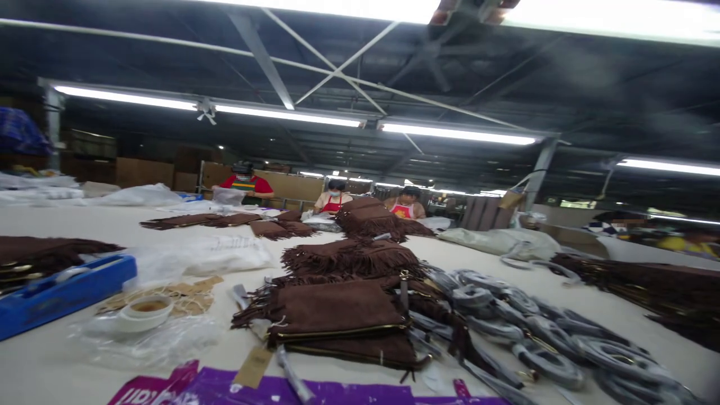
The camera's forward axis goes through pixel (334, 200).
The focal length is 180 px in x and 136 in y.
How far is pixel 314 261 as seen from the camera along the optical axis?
664 millimetres

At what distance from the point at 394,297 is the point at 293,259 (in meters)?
0.408

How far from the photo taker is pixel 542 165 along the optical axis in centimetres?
135.7

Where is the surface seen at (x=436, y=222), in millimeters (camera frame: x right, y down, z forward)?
(991, 280, 1720)

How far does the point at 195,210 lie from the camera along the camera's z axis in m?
1.327

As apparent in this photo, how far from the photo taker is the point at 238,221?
115.6cm

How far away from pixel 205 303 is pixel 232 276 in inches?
4.84

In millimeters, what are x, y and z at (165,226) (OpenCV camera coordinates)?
(-910, 179, 950)

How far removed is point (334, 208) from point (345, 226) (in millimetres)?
897

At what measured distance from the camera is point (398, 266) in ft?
2.108

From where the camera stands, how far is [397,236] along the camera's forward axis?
1165mm

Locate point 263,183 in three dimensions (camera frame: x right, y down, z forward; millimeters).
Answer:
(-845, -278, 2099)

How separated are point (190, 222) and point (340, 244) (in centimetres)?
92.3

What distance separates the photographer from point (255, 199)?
6.991 ft

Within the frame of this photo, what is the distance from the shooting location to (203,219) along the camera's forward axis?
1136mm

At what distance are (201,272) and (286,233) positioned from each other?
50.4 centimetres

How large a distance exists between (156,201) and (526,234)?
2.863 m

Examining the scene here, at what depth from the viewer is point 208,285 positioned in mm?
505
